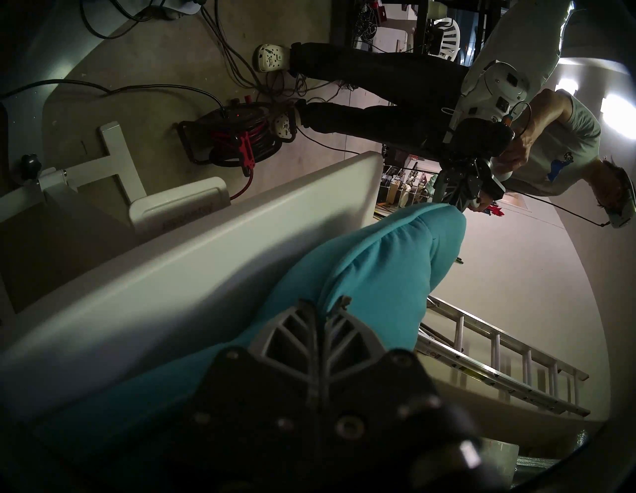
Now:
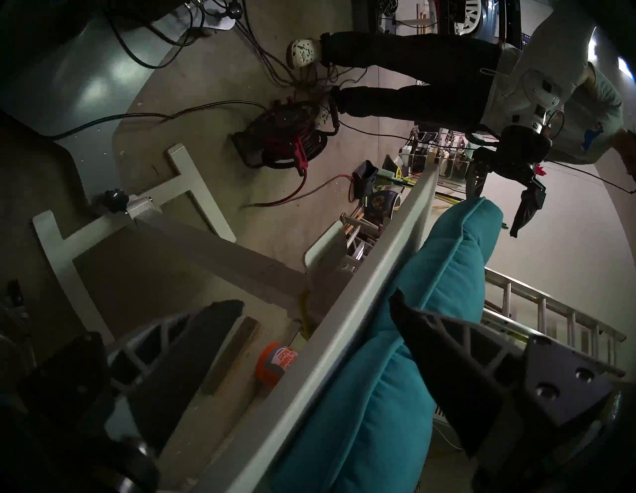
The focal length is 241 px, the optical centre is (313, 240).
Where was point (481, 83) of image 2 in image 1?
[446, 105]
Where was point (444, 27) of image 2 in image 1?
[418, 52]
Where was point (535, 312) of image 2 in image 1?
[488, 348]
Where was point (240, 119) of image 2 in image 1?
[191, 111]
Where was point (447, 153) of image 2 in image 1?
[409, 187]
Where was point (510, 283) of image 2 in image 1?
[463, 317]
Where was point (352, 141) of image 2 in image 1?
[316, 159]
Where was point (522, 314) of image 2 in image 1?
[475, 349]
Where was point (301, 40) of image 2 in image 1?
[271, 45]
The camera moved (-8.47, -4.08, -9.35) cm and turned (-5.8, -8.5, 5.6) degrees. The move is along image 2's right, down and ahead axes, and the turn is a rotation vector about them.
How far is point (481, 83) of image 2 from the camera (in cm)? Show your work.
Match in image 1: (446, 105)
Lens distortion: too large to triangulate
Depth ≈ 80.4 cm
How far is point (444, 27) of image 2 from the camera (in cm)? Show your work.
Match in image 1: (418, 52)
Lens distortion: too large to triangulate
Depth ≈ 116.5 cm
